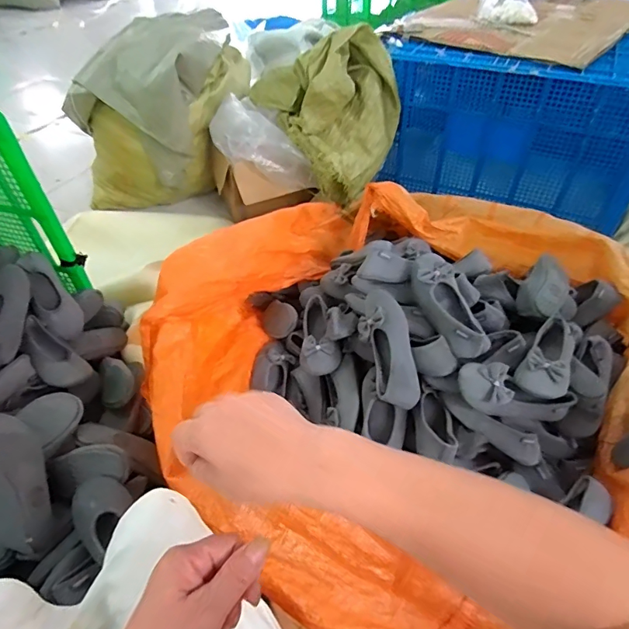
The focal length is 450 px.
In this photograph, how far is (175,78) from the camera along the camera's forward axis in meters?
1.372

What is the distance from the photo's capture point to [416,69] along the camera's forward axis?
154.3 cm

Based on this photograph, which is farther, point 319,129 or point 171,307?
point 319,129

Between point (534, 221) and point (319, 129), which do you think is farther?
point (319, 129)

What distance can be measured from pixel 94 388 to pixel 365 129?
1.168 metres

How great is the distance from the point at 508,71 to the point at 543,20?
813 mm

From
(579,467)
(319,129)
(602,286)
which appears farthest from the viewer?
(319,129)

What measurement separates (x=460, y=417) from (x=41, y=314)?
3.185 feet

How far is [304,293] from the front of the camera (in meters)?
1.204

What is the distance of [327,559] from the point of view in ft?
2.475

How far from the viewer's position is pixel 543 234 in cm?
122.7

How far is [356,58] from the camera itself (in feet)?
4.955

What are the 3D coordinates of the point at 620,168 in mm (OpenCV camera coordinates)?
(1001, -478, 1457)

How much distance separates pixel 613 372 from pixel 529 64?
3.370 ft

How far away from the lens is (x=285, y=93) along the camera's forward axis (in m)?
1.536

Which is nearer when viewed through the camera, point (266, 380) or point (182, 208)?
point (266, 380)

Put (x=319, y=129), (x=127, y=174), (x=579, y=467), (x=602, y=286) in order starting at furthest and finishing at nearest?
(x=127, y=174)
(x=319, y=129)
(x=602, y=286)
(x=579, y=467)

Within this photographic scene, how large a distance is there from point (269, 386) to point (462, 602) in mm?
586

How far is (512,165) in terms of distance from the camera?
159.1 centimetres

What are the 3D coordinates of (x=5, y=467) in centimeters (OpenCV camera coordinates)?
(-50.9, 25.3, 73.6)

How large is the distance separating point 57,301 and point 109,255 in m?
0.565

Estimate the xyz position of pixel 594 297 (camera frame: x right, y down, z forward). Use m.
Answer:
(0.698, -0.042, 1.111)

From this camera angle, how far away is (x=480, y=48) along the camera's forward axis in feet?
5.025
